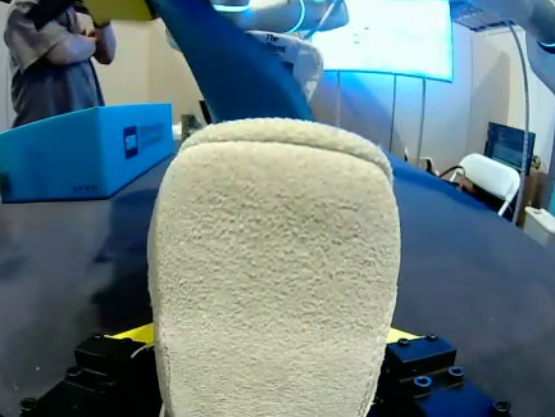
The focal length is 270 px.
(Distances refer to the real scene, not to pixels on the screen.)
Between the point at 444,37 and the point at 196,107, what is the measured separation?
2.139 meters

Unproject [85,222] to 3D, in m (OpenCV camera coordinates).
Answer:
(-0.242, 0.016, 0.279)

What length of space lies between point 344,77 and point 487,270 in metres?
2.126

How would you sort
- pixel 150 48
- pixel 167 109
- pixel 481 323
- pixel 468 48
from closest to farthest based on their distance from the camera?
pixel 481 323 < pixel 167 109 < pixel 468 48 < pixel 150 48

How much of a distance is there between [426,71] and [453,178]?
80.3 centimetres

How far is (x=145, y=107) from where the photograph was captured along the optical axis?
0.477m

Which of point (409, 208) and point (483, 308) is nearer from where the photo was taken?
point (483, 308)

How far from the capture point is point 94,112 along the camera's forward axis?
0.996ft

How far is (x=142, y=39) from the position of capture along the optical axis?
2072mm

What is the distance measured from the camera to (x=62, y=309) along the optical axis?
142mm

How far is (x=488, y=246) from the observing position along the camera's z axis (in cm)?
25.4

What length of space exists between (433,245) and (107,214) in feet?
1.302

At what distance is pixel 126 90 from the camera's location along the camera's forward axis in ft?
6.835

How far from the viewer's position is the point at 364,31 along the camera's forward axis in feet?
5.130

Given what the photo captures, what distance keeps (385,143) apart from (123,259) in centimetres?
225.1

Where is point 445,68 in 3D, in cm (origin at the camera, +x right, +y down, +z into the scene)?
(108.8, -90.7, 133.3)

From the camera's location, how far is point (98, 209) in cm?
31.9

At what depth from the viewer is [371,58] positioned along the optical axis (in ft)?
5.319

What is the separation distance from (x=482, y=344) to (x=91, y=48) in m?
1.090

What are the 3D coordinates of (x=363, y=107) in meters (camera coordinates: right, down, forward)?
(0.710, -0.836, 2.051)

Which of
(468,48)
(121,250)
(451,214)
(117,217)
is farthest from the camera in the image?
(468,48)

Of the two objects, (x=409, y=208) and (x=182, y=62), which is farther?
(x=182, y=62)

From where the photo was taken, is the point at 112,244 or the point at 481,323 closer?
the point at 481,323
